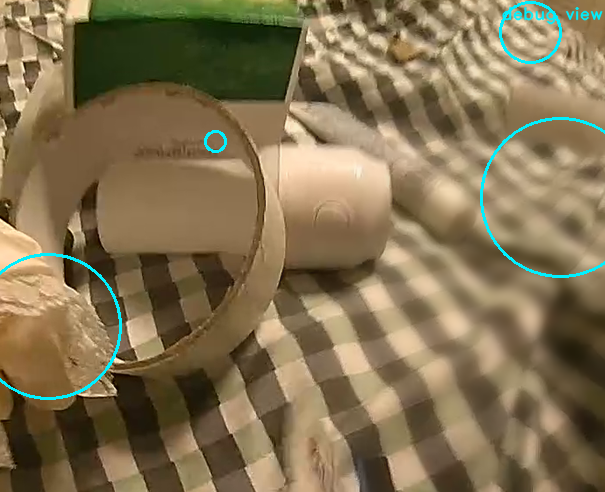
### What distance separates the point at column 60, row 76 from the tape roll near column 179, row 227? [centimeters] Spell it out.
sixteen centimetres

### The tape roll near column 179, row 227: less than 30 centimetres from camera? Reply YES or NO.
YES

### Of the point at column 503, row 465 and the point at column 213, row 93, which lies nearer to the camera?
the point at column 503, row 465

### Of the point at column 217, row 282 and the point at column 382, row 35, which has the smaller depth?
the point at column 217, row 282

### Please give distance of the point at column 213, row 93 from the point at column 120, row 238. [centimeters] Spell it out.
seven centimetres

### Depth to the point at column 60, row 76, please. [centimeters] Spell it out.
twenty-seven centimetres

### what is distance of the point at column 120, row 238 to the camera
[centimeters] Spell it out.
eighteen centimetres

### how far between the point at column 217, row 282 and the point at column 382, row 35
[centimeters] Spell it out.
twenty-two centimetres

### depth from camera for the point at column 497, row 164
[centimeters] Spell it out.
twenty-five centimetres

